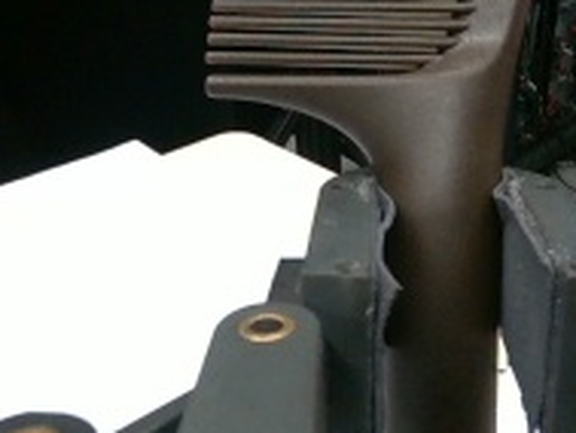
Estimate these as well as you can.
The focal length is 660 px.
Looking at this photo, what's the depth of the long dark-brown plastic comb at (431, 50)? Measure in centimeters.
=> Maybe 9.5 cm.
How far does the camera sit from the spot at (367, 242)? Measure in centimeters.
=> Its depth is about 8.2 cm.
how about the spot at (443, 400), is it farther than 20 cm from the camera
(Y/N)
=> N
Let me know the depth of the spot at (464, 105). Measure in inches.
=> Close to 3.6 in.
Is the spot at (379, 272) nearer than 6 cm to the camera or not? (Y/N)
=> N
